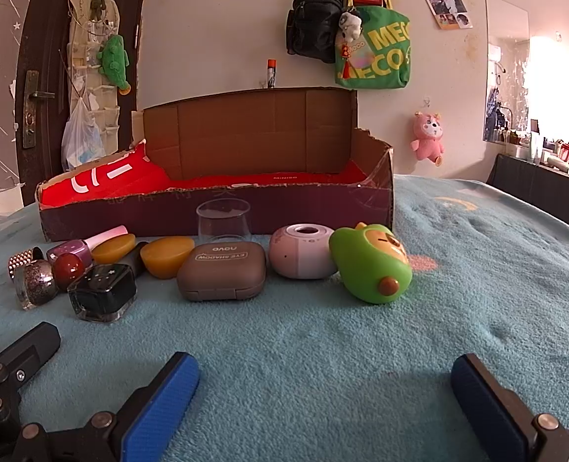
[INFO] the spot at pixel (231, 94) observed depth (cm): 44
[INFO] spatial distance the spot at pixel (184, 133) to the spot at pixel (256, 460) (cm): 48
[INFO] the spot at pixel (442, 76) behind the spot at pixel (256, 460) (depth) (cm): 110
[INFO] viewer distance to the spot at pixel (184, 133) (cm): 47
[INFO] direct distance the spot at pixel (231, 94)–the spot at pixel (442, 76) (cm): 121
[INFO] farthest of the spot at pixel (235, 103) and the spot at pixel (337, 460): spot at pixel (235, 103)
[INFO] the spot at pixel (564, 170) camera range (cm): 98
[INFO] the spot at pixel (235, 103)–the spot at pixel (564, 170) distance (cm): 150
